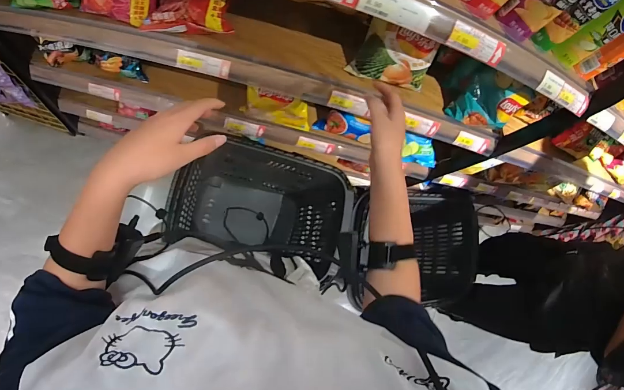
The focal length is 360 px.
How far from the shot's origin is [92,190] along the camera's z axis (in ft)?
0.950

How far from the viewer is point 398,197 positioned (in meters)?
0.454

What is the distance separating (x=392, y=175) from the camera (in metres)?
0.456

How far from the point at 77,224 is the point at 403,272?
14.80 inches

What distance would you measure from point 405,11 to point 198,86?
22.76 inches

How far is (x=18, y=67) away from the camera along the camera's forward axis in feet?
2.055

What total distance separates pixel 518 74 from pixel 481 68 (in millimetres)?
171

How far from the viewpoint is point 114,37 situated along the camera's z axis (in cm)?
53.3

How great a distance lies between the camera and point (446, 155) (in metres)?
1.009

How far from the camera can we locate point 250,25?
556mm

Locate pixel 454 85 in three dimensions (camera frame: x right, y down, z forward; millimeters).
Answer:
(303, -206, 668)

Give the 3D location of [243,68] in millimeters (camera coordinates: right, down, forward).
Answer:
(-115, -216, 574)

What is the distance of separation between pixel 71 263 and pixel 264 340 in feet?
0.671

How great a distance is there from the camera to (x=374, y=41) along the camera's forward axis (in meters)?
0.566

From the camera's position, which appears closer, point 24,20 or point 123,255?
point 123,255

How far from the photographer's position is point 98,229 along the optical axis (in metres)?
0.297

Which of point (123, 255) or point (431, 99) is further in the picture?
point (431, 99)

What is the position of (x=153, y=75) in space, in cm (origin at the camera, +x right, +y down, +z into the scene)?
(-37.8, -28.4, 75.8)

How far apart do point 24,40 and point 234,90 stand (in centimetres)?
53.8

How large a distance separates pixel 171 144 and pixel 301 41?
1.197 feet
